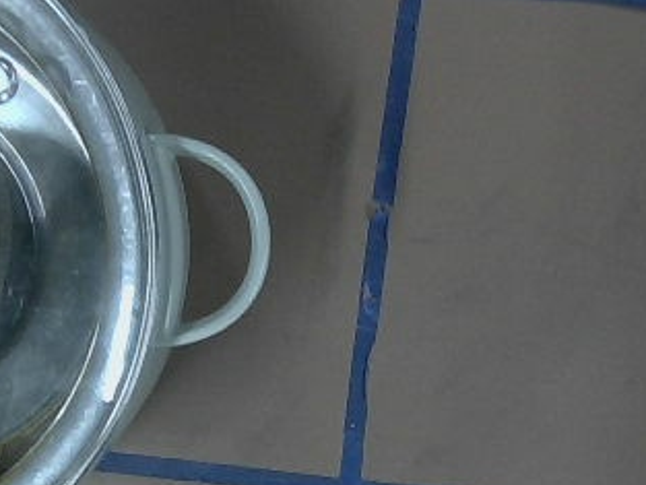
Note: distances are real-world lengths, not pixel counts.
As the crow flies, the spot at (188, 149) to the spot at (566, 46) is 20.8 centimeters.
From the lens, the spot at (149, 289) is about 30.7 centimeters away.
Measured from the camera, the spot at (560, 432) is 45.5 centimeters away.
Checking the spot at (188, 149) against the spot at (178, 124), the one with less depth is the spot at (188, 149).
